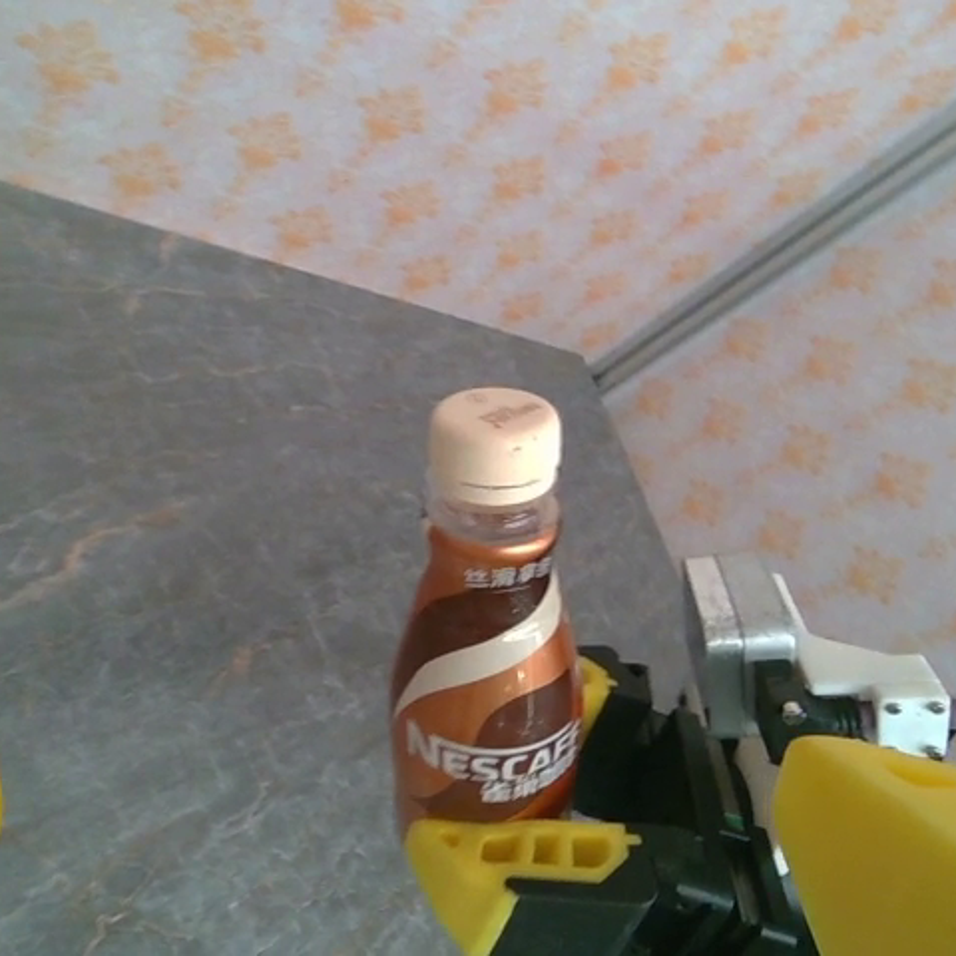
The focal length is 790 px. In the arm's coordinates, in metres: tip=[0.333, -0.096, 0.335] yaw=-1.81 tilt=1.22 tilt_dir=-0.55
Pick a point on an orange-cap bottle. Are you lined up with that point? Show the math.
Orange-cap bottle: at (484, 696)
Going straight down, the gripper lands: left of the picture
Gap right in the picture: about 0.086 m
Gap up in the picture: about 0.051 m
Picture right, in the arm's axes = (cos(yaw), sin(yaw)) = (cos(-1.81), sin(-1.81)) = (-0.237, -0.972)
Picture up, in the arm's axes = (-sin(yaw), cos(yaw)) = (0.972, -0.237)
Move = gap right * picture right + gap up * picture up = 0.086 * (-0.237, -0.972) + 0.051 * (0.972, -0.237) = (0.029, -0.096) m
Goal = tip + move = (0.333, -0.096) + (0.029, -0.096) = (0.362, -0.192) m
Distance to move = sqrt(0.029^2 + (-0.096)^2) = 0.100 m
Lined up (within 0.02 m)? 0.100 >= 0.02, so no
